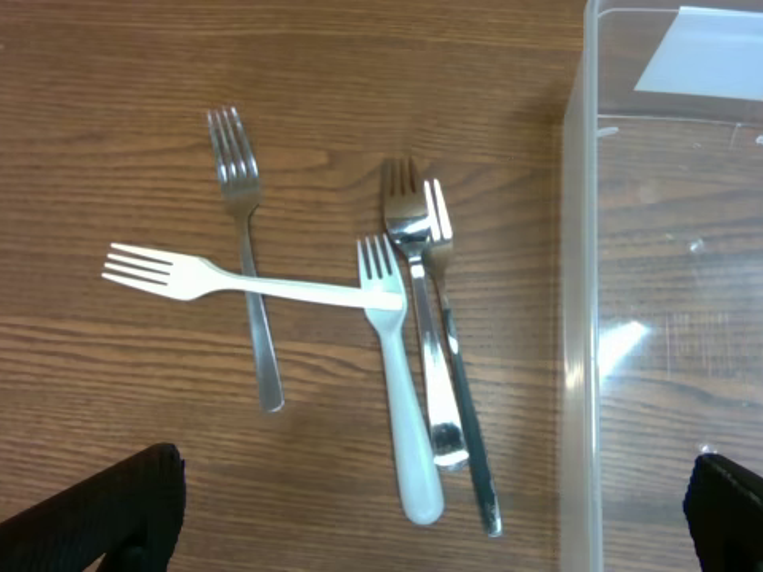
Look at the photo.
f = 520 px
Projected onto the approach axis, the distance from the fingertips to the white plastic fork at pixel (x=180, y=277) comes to 20.5 cm.
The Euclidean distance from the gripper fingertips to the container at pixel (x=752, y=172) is 32.4 cm.
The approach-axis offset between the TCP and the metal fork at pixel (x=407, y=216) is 22.4 cm.
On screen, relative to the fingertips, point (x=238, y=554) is lower.
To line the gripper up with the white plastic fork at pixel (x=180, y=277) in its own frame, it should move 15.3 cm left and 5.6 cm down.
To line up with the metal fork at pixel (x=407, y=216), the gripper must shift left.
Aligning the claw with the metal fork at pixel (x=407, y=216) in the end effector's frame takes 1.8 cm left and 2.5 cm down.
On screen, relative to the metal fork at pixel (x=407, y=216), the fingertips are lower.
